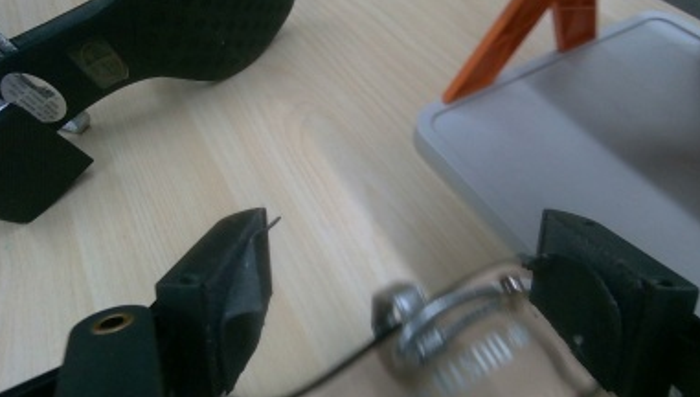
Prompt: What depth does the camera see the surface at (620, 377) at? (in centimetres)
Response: 7.0 cm.

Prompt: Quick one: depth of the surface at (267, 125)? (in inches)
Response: 10.2 in.

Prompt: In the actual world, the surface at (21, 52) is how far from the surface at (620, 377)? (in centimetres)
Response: 26.7 cm.

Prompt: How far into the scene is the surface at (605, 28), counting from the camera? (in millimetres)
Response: 301 mm.

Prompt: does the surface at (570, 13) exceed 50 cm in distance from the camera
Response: No.

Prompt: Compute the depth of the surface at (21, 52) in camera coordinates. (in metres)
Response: 0.200 m.

